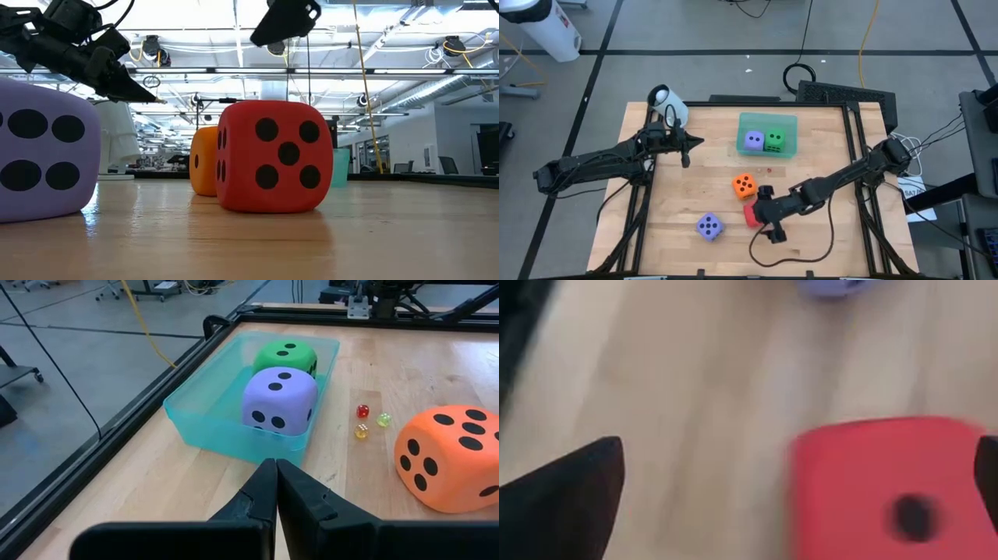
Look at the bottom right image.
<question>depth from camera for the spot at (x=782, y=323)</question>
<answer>About 10.6 in.</answer>
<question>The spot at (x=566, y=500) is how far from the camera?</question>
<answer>About 3.2 in.</answer>
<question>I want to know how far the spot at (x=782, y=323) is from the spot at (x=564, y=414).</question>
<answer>About 5.1 in.</answer>
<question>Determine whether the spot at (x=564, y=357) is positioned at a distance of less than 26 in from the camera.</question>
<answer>Yes.</answer>
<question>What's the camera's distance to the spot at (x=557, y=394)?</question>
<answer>About 10.5 in.</answer>
